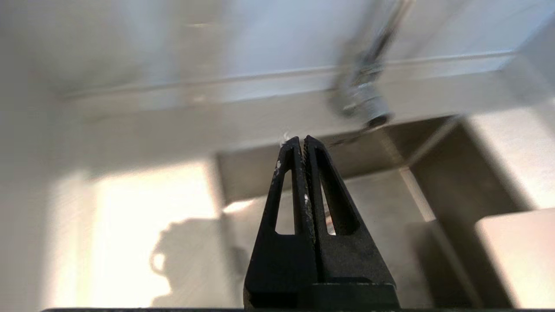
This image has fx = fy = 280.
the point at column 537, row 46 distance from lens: 50.3 cm.
